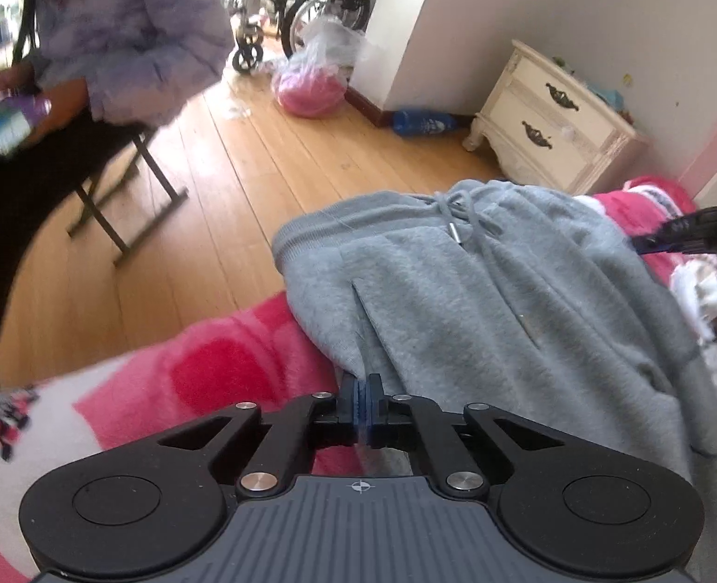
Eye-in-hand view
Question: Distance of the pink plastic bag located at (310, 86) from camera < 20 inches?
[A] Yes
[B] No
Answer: [B] No

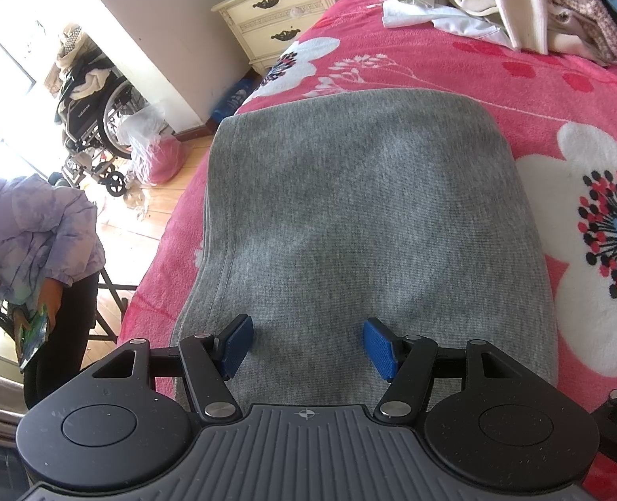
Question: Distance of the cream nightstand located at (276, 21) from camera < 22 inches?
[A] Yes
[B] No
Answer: [B] No

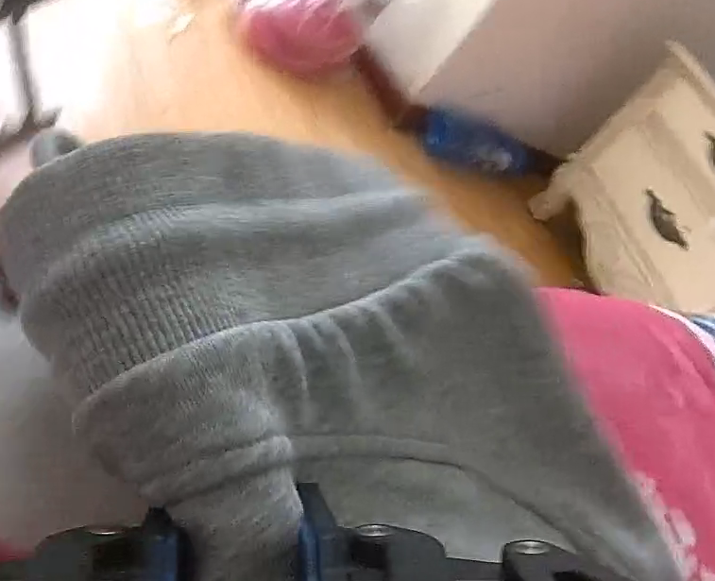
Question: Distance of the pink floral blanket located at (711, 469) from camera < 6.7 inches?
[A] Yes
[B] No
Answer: [B] No

